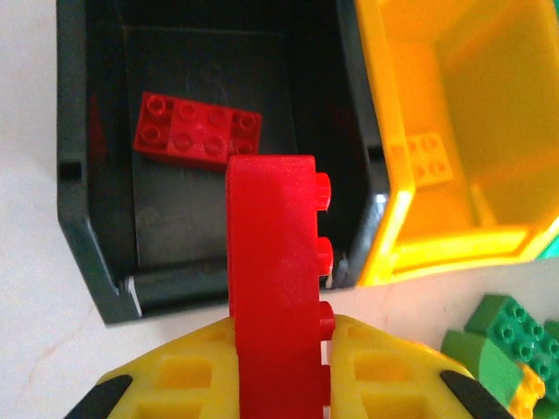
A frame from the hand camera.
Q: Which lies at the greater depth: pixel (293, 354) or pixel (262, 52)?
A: Pixel (262, 52).
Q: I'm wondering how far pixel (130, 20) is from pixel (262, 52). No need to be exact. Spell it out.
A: Eighty millimetres.
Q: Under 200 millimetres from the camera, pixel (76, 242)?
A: Yes.
